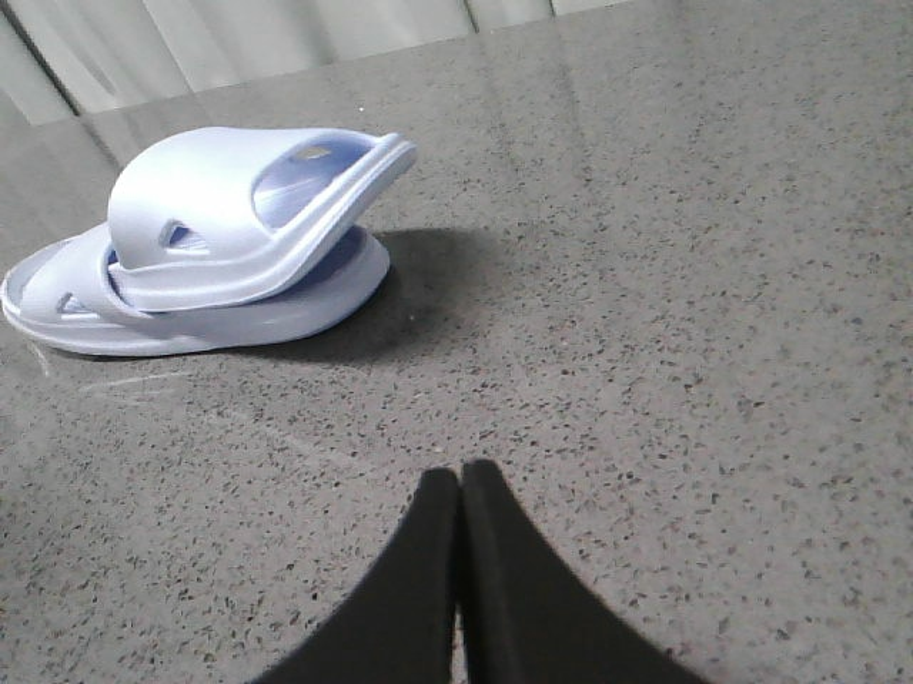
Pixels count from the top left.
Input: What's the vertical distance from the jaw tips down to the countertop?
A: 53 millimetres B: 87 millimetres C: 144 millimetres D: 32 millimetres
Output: B
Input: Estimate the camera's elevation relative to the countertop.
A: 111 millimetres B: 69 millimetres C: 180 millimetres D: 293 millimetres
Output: C
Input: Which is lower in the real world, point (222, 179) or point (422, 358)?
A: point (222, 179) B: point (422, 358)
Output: B
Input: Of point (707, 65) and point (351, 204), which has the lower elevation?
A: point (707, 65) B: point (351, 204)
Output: A
